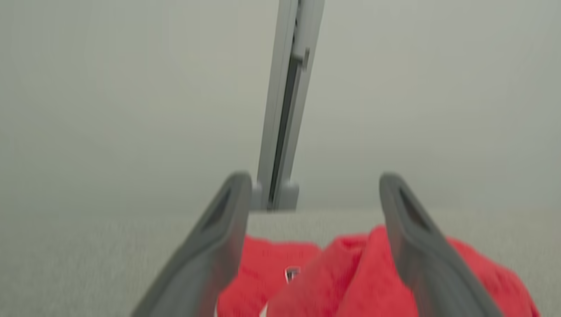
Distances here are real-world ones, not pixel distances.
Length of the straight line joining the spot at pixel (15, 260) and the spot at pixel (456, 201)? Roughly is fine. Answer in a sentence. The straight-line distance between the spot at pixel (15, 260) and the spot at pixel (456, 201) is 84 cm.
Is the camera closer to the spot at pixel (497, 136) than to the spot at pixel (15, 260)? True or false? False.
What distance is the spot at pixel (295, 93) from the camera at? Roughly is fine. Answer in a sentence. The camera is separated from the spot at pixel (295, 93) by 62 cm.
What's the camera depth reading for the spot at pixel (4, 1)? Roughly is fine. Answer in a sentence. The spot at pixel (4, 1) is at a depth of 47 cm.
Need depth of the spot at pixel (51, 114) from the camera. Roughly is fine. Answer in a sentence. The spot at pixel (51, 114) has a depth from the camera of 54 cm.
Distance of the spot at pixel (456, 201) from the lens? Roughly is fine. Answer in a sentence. The distance from the camera to the spot at pixel (456, 201) is 82 cm.
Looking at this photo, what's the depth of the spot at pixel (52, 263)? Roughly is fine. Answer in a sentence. The spot at pixel (52, 263) appears at a camera distance of 29 cm.
